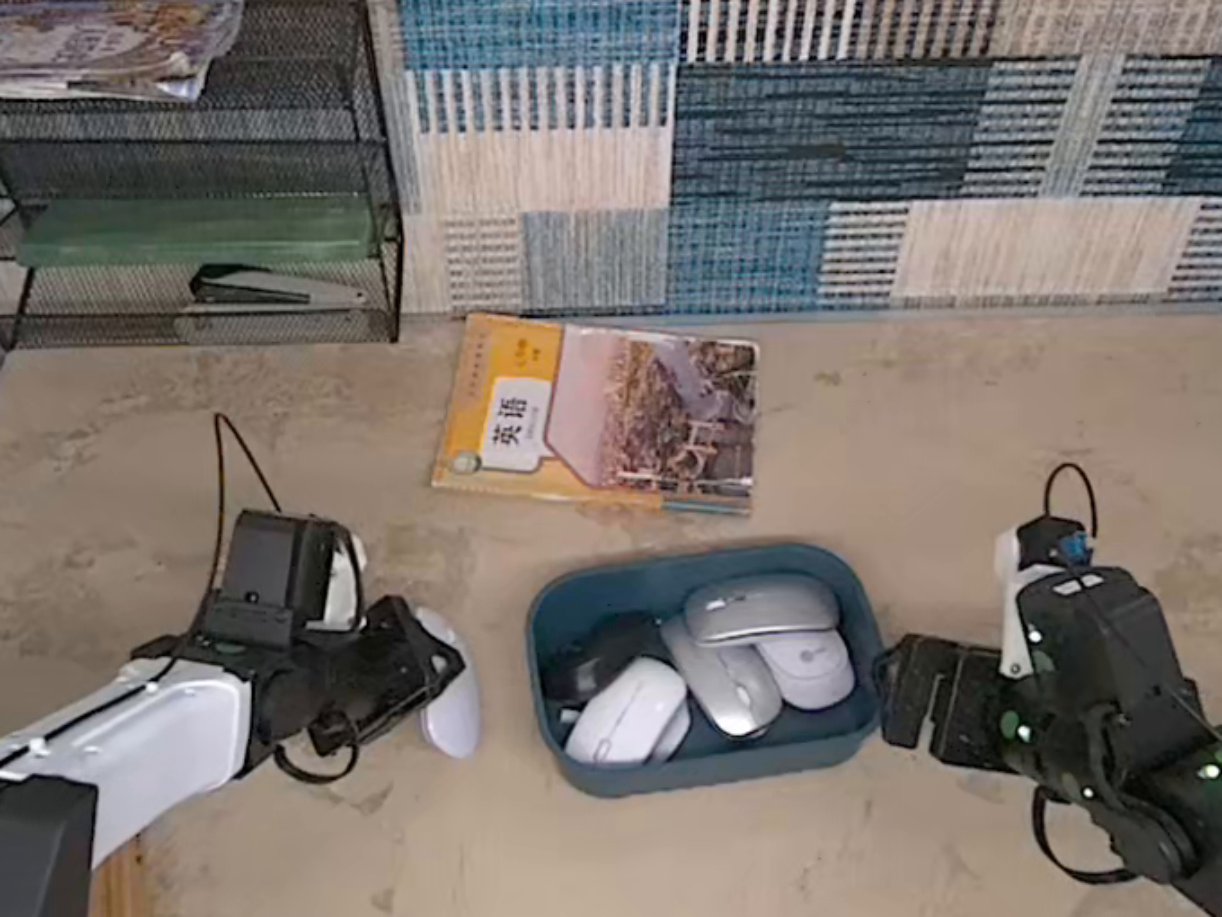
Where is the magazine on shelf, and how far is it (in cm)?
(159, 47), 88.7 cm
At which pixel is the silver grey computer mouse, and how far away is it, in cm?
(739, 612), 99.2 cm
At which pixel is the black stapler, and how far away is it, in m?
(216, 284), 1.112 m
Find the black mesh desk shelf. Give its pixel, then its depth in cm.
(194, 148), 112.9 cm
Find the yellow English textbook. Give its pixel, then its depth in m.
(635, 418), 1.145 m
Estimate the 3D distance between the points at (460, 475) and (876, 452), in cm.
34.8
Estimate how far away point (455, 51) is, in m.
1.050
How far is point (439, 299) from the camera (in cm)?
124.0
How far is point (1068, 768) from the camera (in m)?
0.687
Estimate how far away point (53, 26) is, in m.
0.935
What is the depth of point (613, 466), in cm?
110.4
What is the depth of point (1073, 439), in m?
1.148
